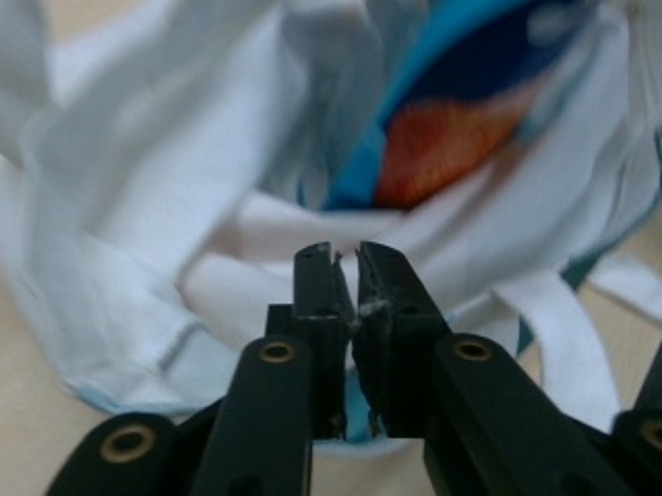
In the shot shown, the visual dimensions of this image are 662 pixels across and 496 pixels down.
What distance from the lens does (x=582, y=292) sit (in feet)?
0.79

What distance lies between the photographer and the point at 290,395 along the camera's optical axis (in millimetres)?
61

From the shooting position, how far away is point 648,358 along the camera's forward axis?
233 mm

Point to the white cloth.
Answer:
(129, 187)

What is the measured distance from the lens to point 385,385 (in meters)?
0.08

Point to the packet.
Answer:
(452, 135)

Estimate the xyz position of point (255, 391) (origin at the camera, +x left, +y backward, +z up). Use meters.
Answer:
(0.010, -0.061, -0.020)

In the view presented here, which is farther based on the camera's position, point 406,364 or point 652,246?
point 652,246

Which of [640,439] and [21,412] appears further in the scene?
[21,412]

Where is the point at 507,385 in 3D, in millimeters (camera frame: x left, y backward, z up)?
(-24, -63, -19)

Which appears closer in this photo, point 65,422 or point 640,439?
point 640,439

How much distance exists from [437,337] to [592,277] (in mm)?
206

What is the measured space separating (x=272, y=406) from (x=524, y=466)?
0.099ft

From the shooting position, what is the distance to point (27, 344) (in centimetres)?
15.7

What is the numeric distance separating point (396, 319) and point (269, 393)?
0.083 feet

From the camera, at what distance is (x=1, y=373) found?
0.15m

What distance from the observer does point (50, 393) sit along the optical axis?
15.2cm

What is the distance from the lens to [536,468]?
49 mm

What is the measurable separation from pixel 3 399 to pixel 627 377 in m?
0.27
